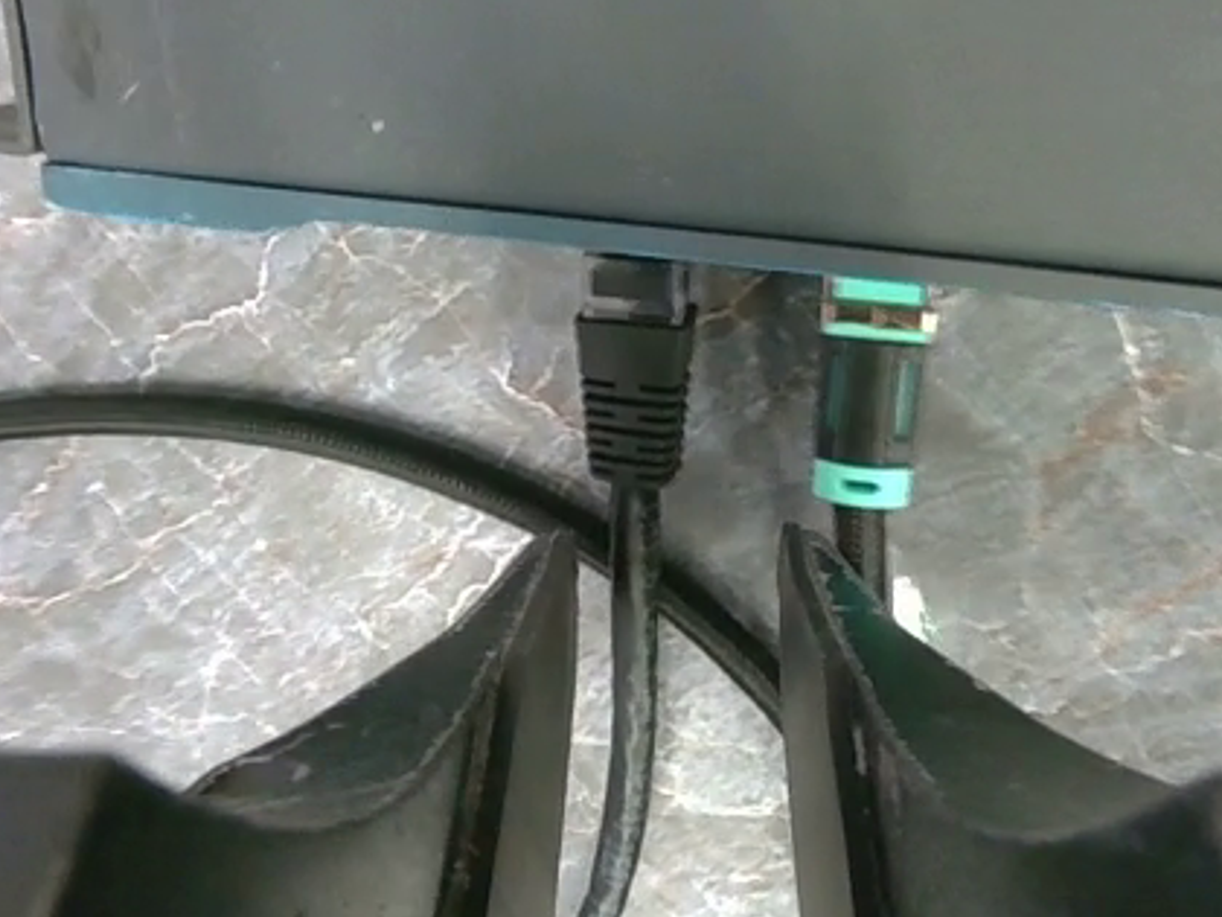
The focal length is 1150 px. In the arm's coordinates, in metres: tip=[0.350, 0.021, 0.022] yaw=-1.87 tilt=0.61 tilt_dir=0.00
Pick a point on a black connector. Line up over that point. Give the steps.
Black connector: at (638, 310)
Where the gripper would land: (693, 529)
Error right in the image ~ -0.002 m
Error up in the image ~ 0.034 m
Image right, in the arm's axes = (cos(yaw), sin(yaw)) = (cos(-1.87), sin(-1.87)) = (-0.295, -0.956)
Image up, in the arm's axes = (-sin(yaw), cos(yaw)) = (0.956, -0.295)
Move = error right * image right + error up * image up = -0.002 * (-0.295, -0.956) + 0.034 * (0.956, -0.295) = (0.033, -0.008) m
Target = tip + move = (0.350, 0.021) + (0.033, -0.008) = (0.383, 0.013) m
Length of the move = sqrt(0.033**2 + (-0.008)**2) = 0.034 m
Lined up before the move (within 0.02 m)? 0.034 >= 0.02, so no
